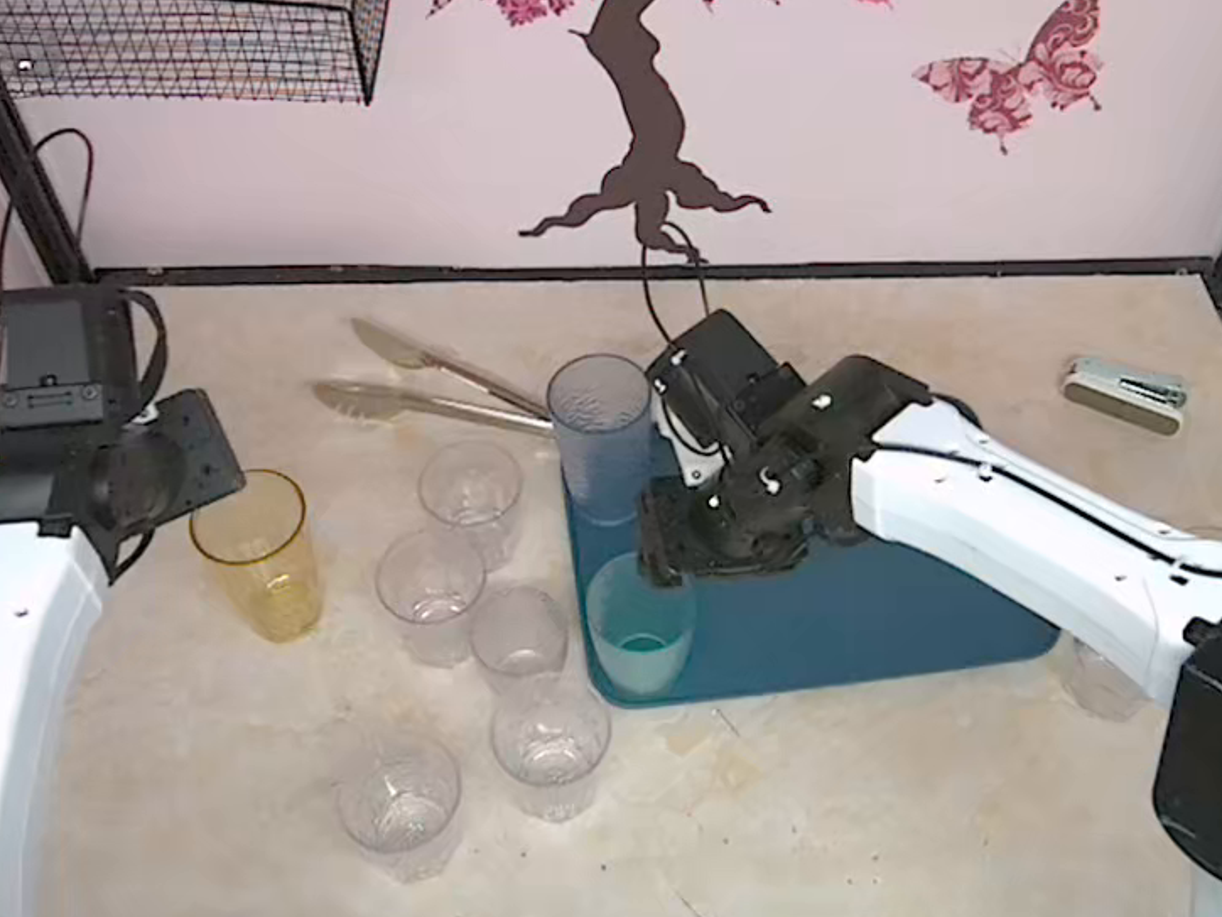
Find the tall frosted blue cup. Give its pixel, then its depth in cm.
(601, 402), 101.2 cm
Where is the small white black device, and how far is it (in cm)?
(1155, 402), 110.9 cm
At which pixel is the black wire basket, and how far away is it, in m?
(255, 0), 0.817 m
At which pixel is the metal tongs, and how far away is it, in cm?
(448, 387), 113.7 cm
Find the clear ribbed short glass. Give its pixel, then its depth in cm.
(399, 797), 88.6 cm
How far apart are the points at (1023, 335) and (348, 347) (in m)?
0.65
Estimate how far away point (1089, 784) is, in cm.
91.8
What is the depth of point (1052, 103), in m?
1.16
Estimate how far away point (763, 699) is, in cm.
94.5
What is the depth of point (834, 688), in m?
0.95
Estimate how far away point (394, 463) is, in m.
1.10
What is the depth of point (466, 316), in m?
1.21
